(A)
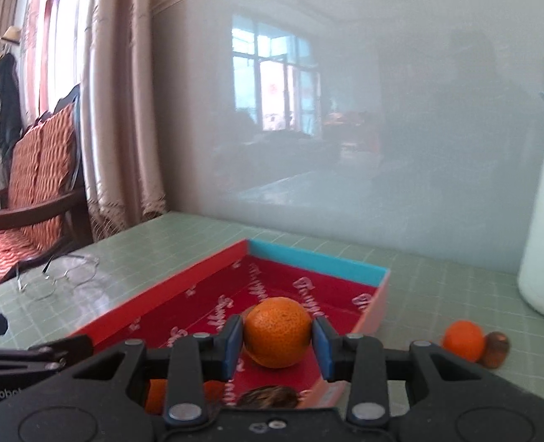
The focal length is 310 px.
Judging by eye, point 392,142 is 42.6 cm from the camera.
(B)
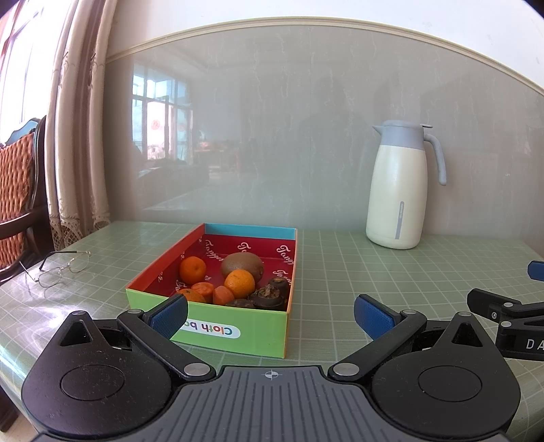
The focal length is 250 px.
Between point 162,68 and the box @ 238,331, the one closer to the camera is the box @ 238,331.
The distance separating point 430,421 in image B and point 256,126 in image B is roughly 61.7 cm.
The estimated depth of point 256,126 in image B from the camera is 57.1 cm.
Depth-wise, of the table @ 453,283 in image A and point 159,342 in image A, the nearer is point 159,342 in image A.
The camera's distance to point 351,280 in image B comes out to 37.0 cm.
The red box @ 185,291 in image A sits 28.1 cm from the camera.
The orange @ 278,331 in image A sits 12.2 cm from the camera.
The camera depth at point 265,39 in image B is 49.5 cm.
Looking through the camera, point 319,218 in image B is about 61.6 cm away.
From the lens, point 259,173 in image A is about 58.2 cm away.
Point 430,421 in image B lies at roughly 3.6 cm from the camera.
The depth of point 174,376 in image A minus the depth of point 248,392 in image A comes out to -11.3 cm.
